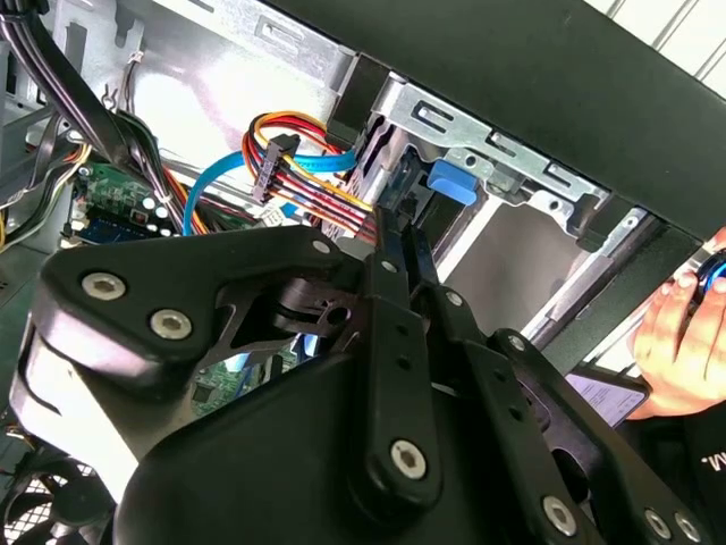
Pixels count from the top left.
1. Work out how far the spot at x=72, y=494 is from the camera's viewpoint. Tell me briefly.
Looks like 0.332 m.
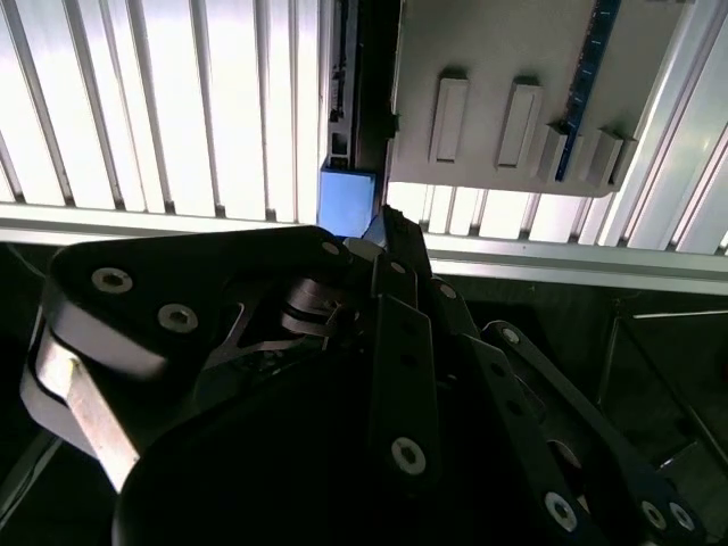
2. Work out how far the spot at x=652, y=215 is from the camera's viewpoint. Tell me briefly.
Looks like 0.339 m.
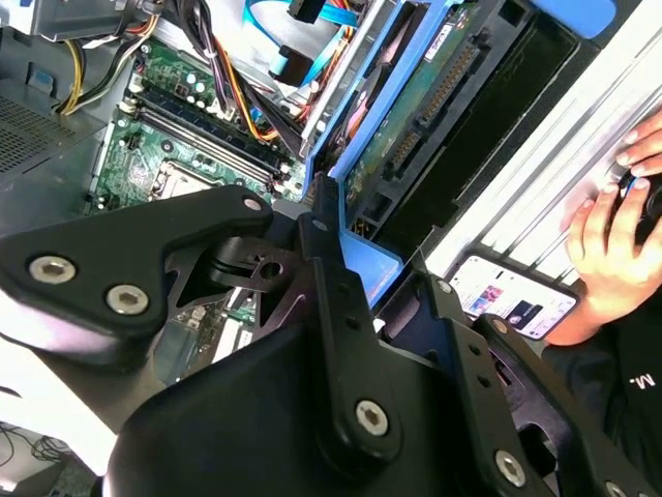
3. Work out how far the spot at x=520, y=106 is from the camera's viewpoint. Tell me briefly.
Looks like 0.120 m.
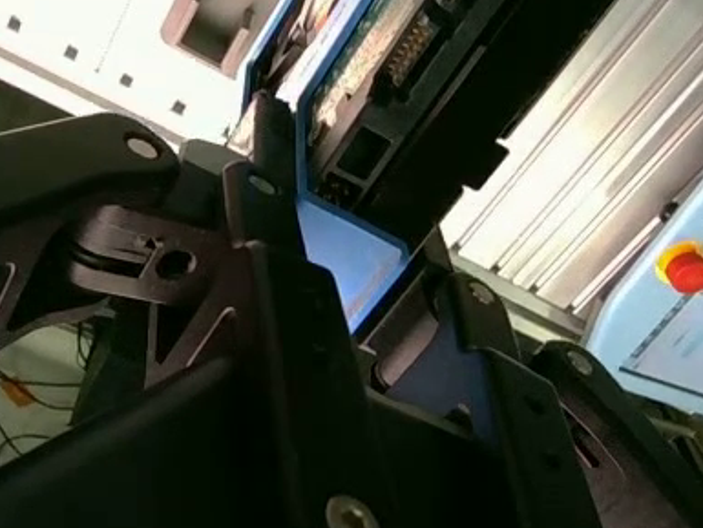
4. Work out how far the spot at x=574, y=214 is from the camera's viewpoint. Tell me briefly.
Looks like 0.563 m.
